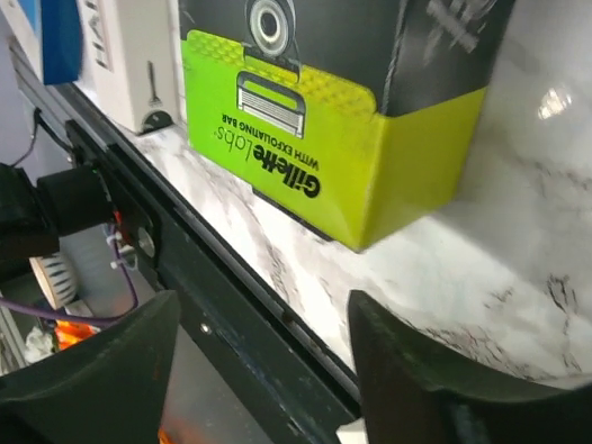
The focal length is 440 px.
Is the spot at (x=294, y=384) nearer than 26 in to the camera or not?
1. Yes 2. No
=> 1
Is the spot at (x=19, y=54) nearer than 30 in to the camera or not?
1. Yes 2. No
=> 1
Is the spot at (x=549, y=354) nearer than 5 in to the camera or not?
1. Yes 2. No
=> 2
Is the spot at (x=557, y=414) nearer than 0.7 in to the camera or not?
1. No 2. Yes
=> 1
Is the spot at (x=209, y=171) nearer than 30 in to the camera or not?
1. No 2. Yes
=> 2
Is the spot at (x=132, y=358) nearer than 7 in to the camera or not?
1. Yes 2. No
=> 1
